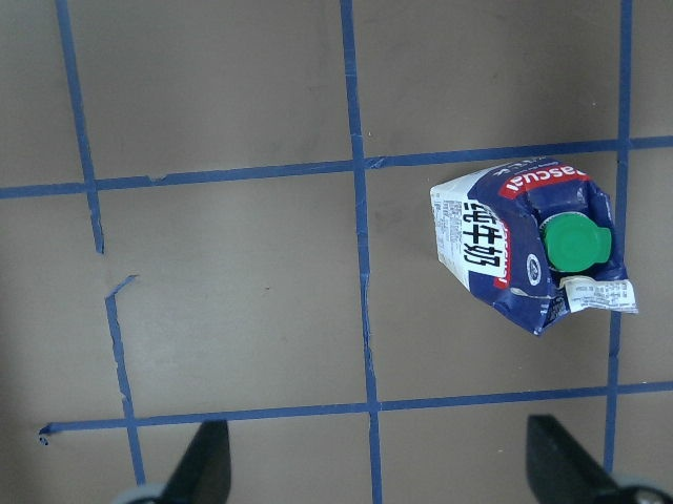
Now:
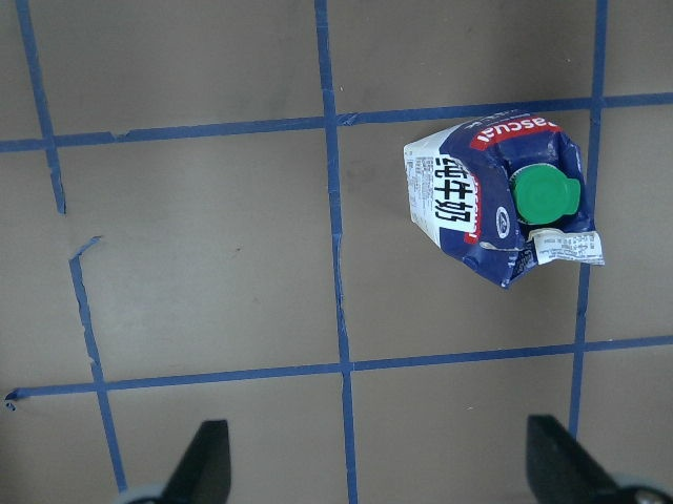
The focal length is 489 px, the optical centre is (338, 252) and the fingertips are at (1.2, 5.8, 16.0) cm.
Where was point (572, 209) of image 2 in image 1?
[604, 257]
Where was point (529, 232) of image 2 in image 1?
[560, 279]
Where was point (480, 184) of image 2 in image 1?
[509, 230]
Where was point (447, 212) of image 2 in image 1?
[476, 256]
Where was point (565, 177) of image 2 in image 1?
[595, 226]
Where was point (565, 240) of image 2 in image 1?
[597, 288]
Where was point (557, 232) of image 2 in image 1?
[589, 280]
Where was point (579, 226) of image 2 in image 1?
[611, 274]
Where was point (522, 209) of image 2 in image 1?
[553, 257]
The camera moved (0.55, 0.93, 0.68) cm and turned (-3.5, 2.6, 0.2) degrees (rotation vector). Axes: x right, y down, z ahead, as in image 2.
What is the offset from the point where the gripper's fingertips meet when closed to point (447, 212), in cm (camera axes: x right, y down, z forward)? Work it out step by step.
In image 1: (476, 256)
Lens distortion: small
Corrected for the turn = (476, 256) rotated by (3.5, -2.6, -0.2) degrees = (452, 226)
Shift in y = 226 - 212 = 14 px
Pixels from centre = 226 - 252 = -26 px
Depth = (focal length * move down - pixels from centre * move ahead) / shift = (489 * 0.93 - (-26) * 0.68) / 14 = (454.77 - (-17.68)) / 14 = 472.45 / 14 = 33.7 cm
Right of the camera = (x - centre x) * depth / focal length = (447 - 338) * 33.7 / 489 = 7.5 cm
Down from the camera = (y - centre y) * depth / focal length = (212 - 252) * 33.7 / 489 = -2.8 cm
From the fingertips = (right, down, depth) - fingertips = (7.5, -2.8, 33.7) - (1.2, 5.8, 16.0) = (6.3, -8.6, 17.7) cm
Between the fingers? no
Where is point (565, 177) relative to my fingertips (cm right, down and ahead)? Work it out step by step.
In image 1: (595, 226)
Lens distortion: small
Corrected for the turn = (595, 226) rotated by (3.5, -2.6, -0.2) degrees = (568, 196)
Shift in y = 196 - 177 = 19 px
Pixels from centre = 196 - 252 = -56 px
Depth = (focal length * move down - pixels from centre * move ahead) / shift = (489 * 0.93 - (-56) * 0.68) / 19 = (454.77 - (-38.08)) / 19 = 492.85 / 19 = 25.9 cm
Right of the camera = (x - centre x) * depth / focal length = (565 - 338) * 25.9 / 489 = 12.0 cm
Down from the camera = (y - centre y) * depth / focal length = (177 - 252) * 25.9 / 489 = -4.0 cm
From the fingertips = (right, down, depth) - fingertips = (12.0, -4.0, 25.9) - (1.2, 5.8, 16.0) = (10.8, -9.8, 9.9) cm
Between the fingers? no
